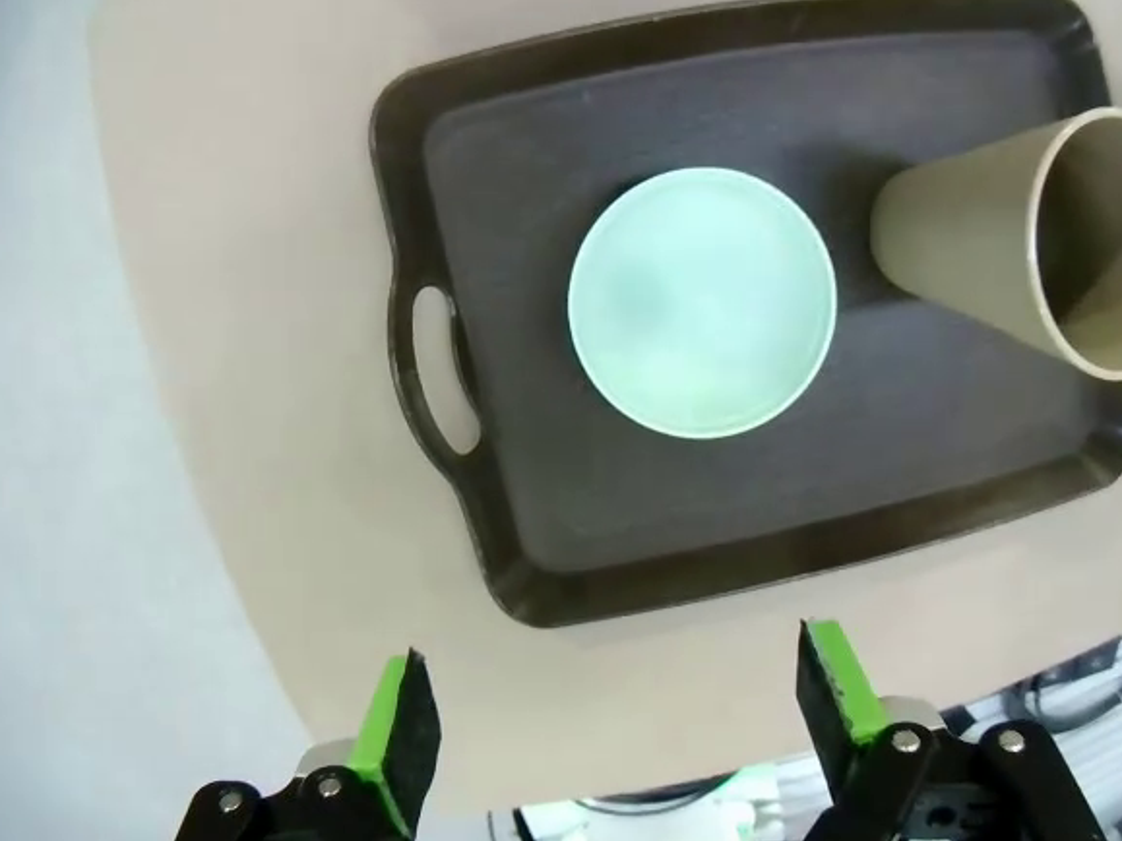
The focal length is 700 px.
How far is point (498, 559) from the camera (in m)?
0.362
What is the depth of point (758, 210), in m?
0.290
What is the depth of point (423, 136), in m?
0.321
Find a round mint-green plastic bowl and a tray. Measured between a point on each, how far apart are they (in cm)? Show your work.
Round mint-green plastic bowl: at (704, 281), depth ≈ 32.6 cm
Tray: at (933, 431), depth ≈ 35.5 cm
Gap across the image ≈ 15.4 cm
Depth gap = 35.5 - 32.6 = 2.9 cm
Total distance = √(gap across the image² + depth gap²) = √(15.4² + 2.9²) = 15.7 cm
